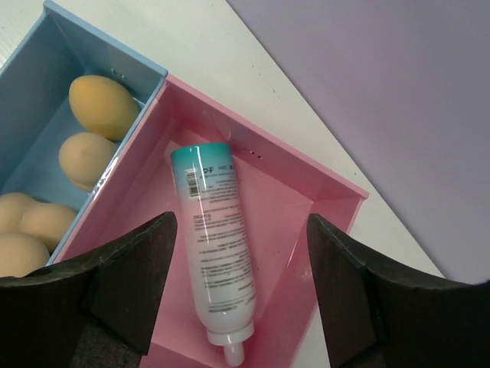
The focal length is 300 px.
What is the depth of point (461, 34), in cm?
14.3
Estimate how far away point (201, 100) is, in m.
0.177
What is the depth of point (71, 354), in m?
0.070
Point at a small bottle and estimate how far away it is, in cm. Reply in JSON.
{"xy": [223, 289], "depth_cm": 19.9}
